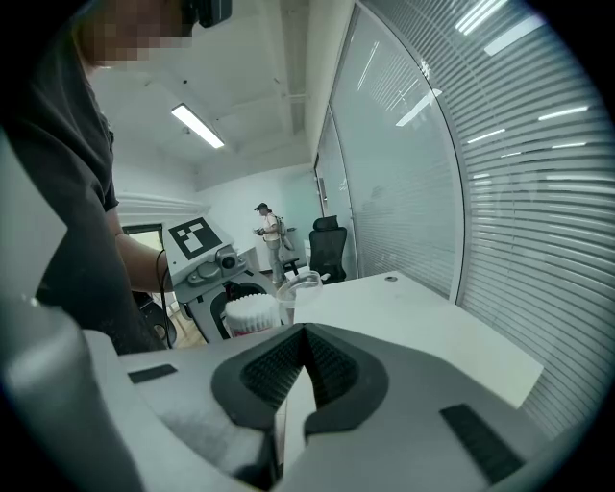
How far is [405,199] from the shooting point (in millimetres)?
612

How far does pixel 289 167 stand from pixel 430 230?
328.3 centimetres

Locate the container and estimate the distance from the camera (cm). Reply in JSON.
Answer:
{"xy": [251, 312], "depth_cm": 12.0}

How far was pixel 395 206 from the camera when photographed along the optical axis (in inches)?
27.59

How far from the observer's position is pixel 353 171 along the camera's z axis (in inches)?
44.72

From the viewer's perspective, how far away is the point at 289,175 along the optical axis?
3105mm

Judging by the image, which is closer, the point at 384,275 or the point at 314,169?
the point at 384,275

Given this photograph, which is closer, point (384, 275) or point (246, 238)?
point (384, 275)

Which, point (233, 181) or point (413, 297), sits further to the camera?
point (233, 181)

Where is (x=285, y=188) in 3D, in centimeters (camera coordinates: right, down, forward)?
(-48.9, -138.8, 315.1)

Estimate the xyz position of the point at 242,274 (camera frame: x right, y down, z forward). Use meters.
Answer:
(-0.090, 0.035, 0.192)

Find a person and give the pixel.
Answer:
(266,231)

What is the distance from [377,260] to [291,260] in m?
0.913

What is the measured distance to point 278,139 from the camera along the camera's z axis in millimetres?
2941

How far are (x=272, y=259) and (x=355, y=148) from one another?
2434 mm

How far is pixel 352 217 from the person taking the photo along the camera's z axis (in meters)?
1.376

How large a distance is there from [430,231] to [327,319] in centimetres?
55.0

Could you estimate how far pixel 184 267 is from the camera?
0.131 meters

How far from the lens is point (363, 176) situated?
975 millimetres
